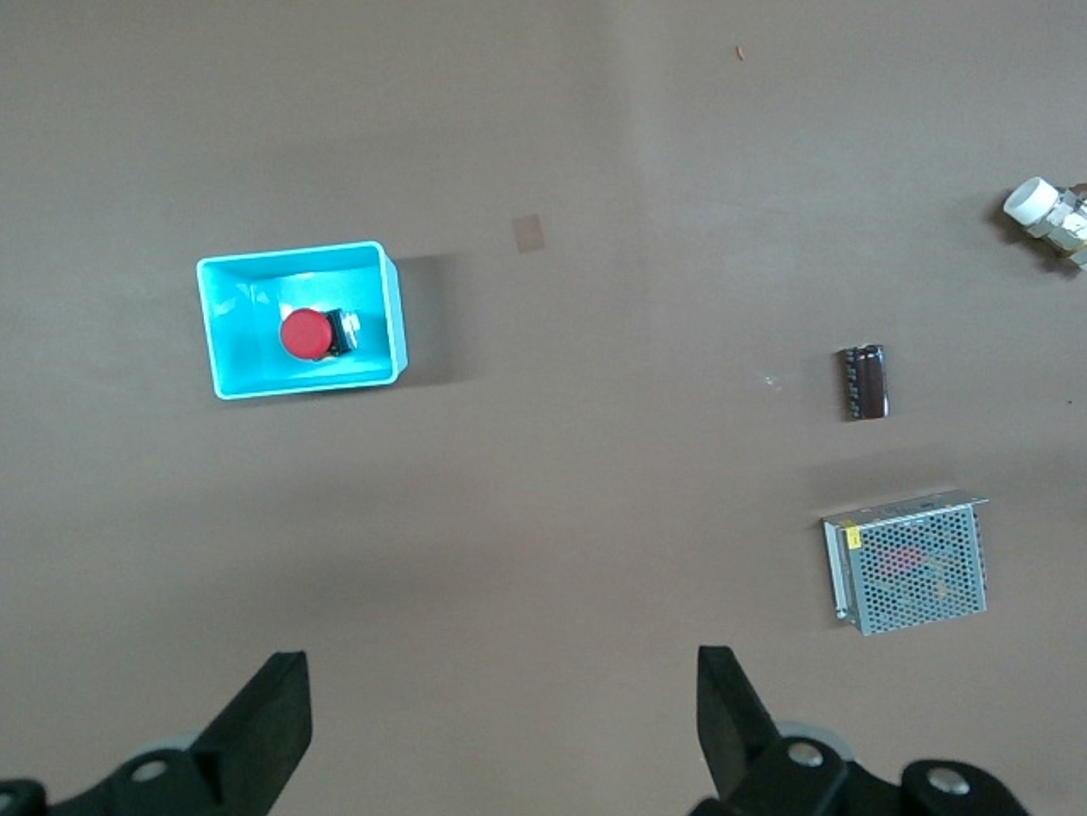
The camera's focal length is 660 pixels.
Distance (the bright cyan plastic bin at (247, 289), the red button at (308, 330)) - 10 centimeters
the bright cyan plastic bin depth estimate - 56 centimeters
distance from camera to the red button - 50 centimeters
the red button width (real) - 4 centimeters
